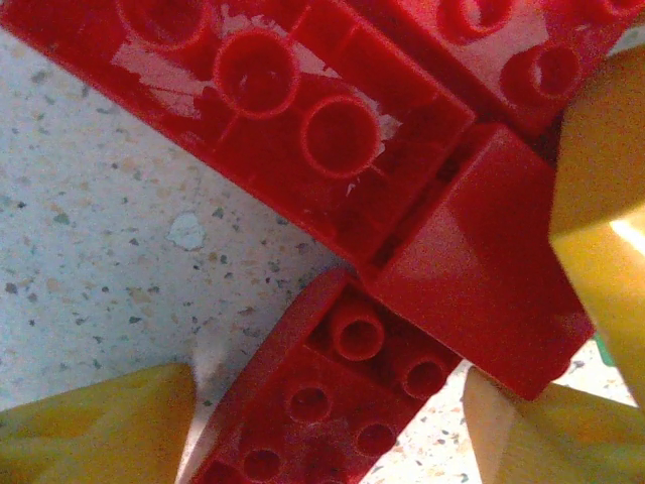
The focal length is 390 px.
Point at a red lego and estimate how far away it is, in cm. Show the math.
Position in the image: (344, 372)
Edge pixels: (249, 362), (377, 459)
Apparent size = √((377 - 249)² + (459 - 362)²) = 161 px
True size ≈ 3.4 cm
Depth = focal length · true size / apparent size = 390 · 3.4 / 161 = 8.2 cm
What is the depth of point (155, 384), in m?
0.078
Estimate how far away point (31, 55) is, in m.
0.074
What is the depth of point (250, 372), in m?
0.087
